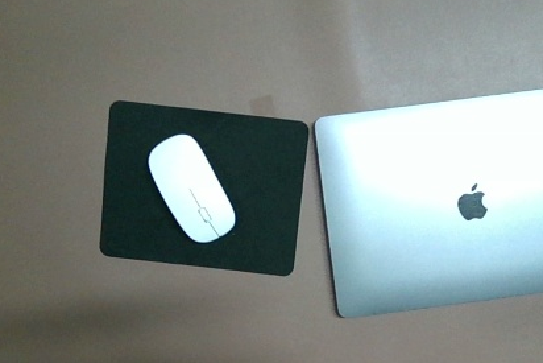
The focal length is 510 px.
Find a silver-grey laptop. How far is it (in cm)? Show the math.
Position in the image: (471, 199)
Endpoints: (458, 101), (483, 299)
Size in the image = √((483 − 458)² + (299 − 101)²) = 200 px
Physical size ≈ 20.8 cm
Distance from the camera = focal length × physical size ÷ size in the image = 510 × 20.8 ÷ 200 = 53.0 cm
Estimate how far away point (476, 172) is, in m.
0.53
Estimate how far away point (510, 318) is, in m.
0.55
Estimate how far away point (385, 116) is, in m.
0.52
